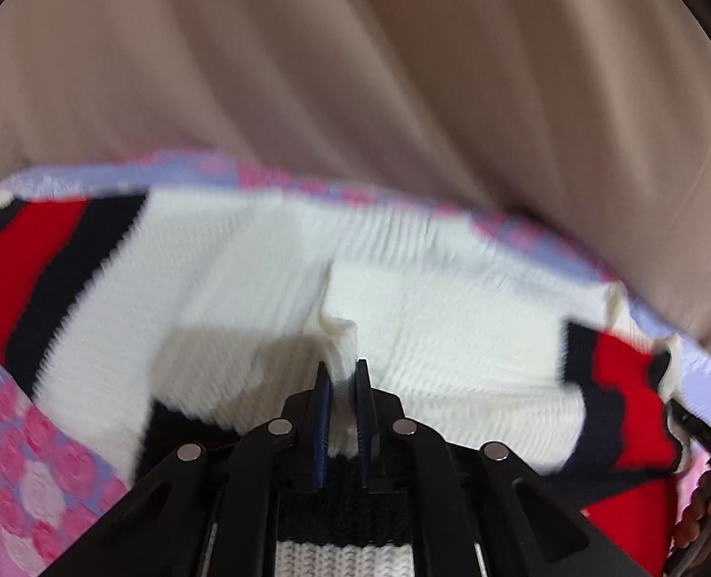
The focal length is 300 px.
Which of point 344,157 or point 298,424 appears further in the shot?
point 344,157

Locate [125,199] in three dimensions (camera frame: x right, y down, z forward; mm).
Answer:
(-168, -67, 165)

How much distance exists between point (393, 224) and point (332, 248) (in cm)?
4.6

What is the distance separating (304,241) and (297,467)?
0.125 m

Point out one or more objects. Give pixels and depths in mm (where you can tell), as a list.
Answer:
- small white knit sweater (256,278): 148 mm
- beige curtain (343,74): 203 mm
- flowered bed sheet (28,462)

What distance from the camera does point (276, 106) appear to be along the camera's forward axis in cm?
22.9

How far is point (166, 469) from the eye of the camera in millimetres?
54

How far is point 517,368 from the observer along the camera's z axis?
0.464 ft

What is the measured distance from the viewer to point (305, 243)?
0.542 ft

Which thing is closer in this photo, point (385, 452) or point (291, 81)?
point (385, 452)

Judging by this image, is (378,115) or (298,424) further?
(378,115)

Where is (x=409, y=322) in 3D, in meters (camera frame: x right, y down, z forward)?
(0.026, 0.017, 0.144)

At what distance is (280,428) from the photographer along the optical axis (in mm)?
76

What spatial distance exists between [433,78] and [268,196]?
16.6 cm

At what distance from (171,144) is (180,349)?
0.245 m

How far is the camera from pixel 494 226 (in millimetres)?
235

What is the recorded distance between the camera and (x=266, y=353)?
0.410 ft

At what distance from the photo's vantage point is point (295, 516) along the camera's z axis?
0.088m
